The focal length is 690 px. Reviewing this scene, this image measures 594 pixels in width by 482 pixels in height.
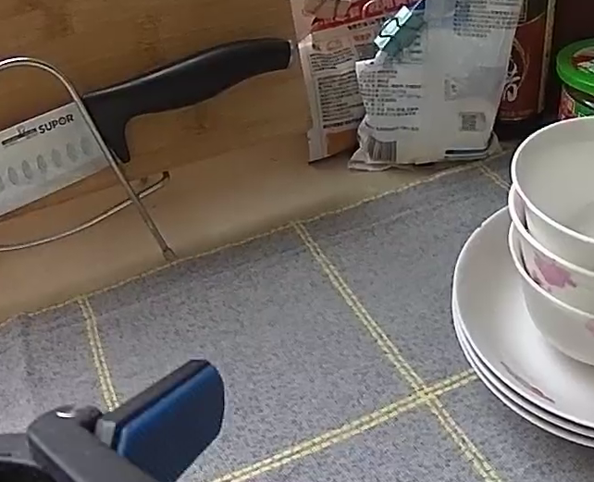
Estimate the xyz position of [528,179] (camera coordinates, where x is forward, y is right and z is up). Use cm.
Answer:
(29.6, 10.3, 2.7)

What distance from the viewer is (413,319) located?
37.2 cm

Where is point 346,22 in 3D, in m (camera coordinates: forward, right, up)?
(0.480, 0.032, 0.157)

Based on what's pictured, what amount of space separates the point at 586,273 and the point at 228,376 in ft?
0.621

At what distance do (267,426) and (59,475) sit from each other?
0.249 metres

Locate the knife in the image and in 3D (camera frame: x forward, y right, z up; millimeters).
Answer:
(22, 176), at (383, -163, 35)

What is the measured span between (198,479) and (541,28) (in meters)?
0.370

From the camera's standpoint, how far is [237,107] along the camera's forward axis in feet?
1.383

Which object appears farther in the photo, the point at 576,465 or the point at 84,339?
the point at 84,339

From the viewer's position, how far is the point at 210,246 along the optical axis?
1.442 feet

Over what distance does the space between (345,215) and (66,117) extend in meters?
0.189

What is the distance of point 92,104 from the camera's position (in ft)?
1.242

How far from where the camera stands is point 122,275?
425 millimetres

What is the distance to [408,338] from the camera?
36.3 cm

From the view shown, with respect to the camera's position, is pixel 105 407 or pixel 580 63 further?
pixel 580 63

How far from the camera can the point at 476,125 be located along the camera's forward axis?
0.460m

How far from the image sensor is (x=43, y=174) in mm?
388
